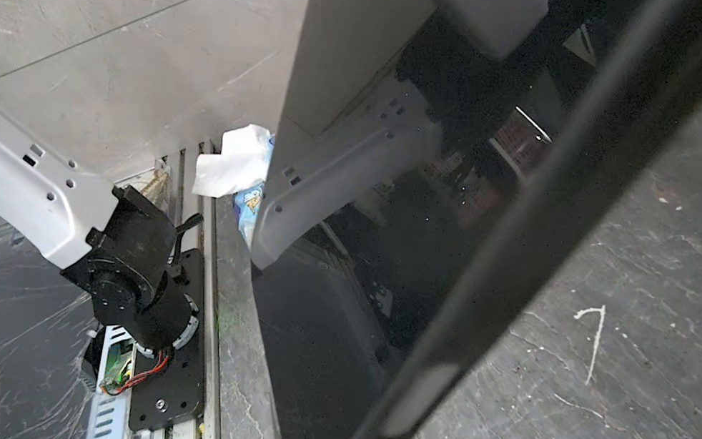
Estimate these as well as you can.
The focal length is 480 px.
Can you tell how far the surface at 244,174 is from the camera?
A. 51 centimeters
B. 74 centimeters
A
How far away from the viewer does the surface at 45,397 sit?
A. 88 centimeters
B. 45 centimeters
B
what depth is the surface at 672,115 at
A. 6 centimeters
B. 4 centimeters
B
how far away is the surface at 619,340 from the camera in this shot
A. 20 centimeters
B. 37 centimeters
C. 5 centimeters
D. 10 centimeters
B
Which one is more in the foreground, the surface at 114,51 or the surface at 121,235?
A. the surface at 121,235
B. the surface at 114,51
A
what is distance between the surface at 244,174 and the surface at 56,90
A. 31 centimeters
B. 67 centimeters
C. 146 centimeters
A
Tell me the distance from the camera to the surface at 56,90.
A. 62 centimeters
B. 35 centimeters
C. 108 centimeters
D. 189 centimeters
A
